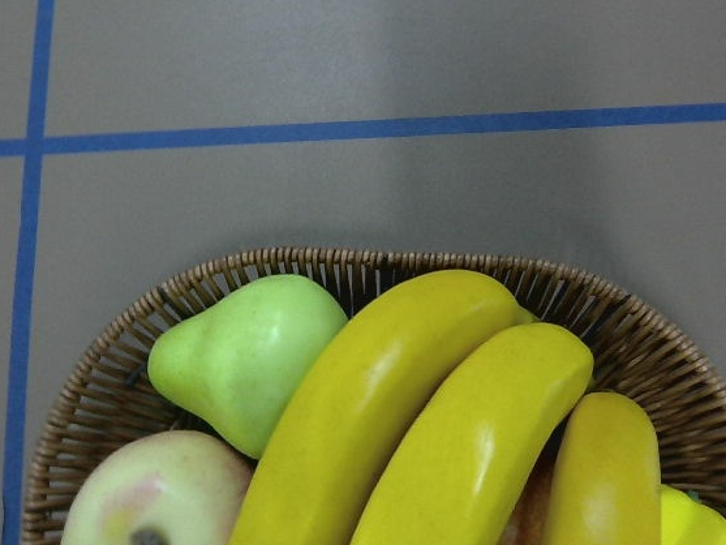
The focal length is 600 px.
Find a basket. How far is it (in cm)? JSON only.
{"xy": [107, 406], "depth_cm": 28.1}
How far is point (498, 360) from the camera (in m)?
0.199
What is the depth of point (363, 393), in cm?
19.3
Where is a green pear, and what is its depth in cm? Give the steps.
Location: (232, 363)
Edges: (197, 415), (288, 274)
Size in the image = sqrt((288 - 197)^2 + (415 - 274)^2) = 168 px
Real size ≈ 6.7 cm
Depth = focal length * real size / size in the image = 600 * 6.7 / 168 = 23.9 cm
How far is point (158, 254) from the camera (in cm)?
31.5
